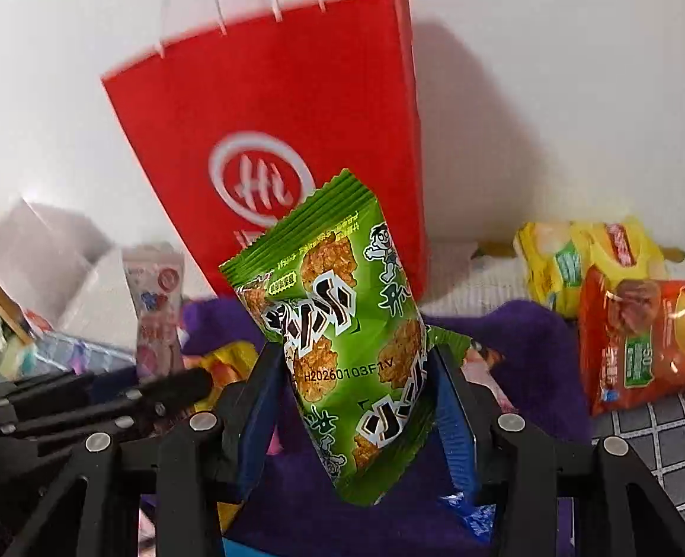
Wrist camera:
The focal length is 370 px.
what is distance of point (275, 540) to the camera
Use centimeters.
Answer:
Its depth is about 21.6 centimeters.
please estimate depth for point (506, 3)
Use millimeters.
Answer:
I'd estimate 223 millimeters.
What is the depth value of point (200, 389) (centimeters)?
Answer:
16.6 centimeters, roughly.
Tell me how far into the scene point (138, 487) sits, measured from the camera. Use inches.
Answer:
2.6 inches or so.
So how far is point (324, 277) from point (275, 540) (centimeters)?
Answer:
Close to 23.2 centimeters.
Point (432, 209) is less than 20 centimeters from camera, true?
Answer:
No.
